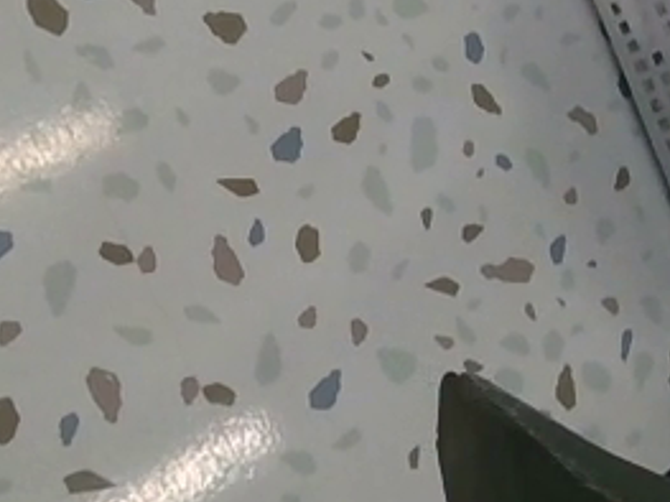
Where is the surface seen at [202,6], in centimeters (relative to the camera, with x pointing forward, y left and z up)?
(40.9, 5.6, 10.2)

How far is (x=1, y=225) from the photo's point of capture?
0.346 meters

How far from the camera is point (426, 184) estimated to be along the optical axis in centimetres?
45.5

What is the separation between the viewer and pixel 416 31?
0.470 m

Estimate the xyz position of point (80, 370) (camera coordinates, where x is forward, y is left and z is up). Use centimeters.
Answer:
(35.2, 9.3, -4.3)

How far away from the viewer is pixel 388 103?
452mm

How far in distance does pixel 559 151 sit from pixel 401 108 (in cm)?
9.4

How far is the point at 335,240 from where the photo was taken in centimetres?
42.2

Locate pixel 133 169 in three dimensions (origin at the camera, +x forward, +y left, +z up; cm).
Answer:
(37.9, 7.8, 3.2)

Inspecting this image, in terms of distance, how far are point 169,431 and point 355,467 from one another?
0.270ft

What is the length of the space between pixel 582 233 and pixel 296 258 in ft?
0.531

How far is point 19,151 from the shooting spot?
35.4 centimetres

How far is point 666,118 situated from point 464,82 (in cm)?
10.7

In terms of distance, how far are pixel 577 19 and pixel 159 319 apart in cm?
28.6

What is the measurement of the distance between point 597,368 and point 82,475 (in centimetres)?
25.5

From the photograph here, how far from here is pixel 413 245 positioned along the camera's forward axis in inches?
17.49

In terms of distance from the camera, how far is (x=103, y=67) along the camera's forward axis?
37.9 cm

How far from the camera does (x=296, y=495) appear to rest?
390mm
